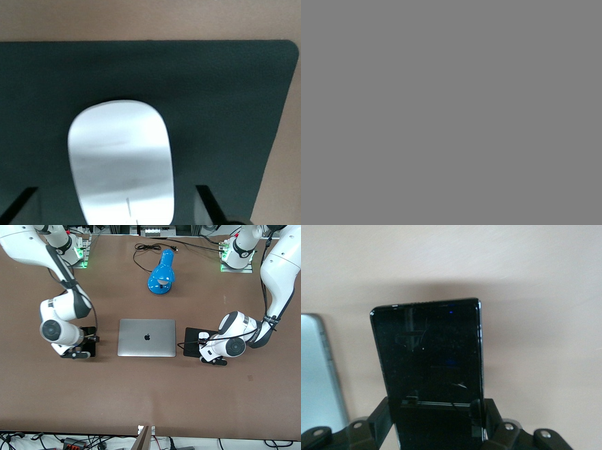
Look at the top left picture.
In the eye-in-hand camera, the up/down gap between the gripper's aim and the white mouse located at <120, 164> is 0.021 m up.
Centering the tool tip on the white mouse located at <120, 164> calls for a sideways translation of 0.002 m right.
